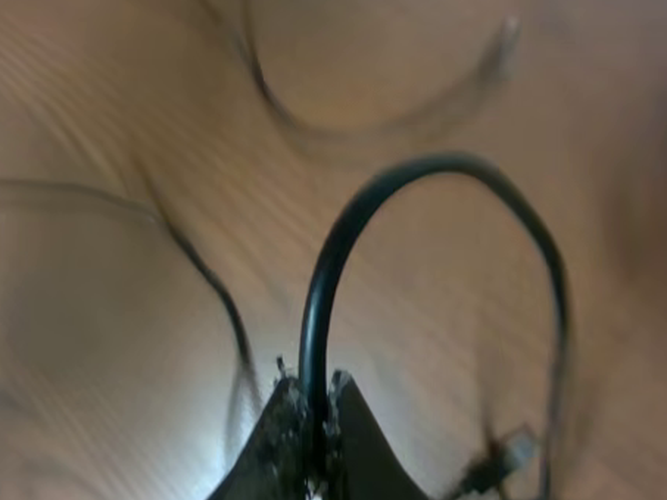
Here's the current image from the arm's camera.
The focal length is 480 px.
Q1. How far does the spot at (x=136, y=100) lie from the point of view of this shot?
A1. Around 40.8 cm.

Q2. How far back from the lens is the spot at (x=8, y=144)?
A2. Around 44.0 cm.

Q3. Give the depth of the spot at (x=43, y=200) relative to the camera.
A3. Around 41.3 cm.

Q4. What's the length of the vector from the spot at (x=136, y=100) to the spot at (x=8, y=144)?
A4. Around 14.8 cm.

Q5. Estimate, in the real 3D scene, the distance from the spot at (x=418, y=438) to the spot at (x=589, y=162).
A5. Around 19.8 cm.

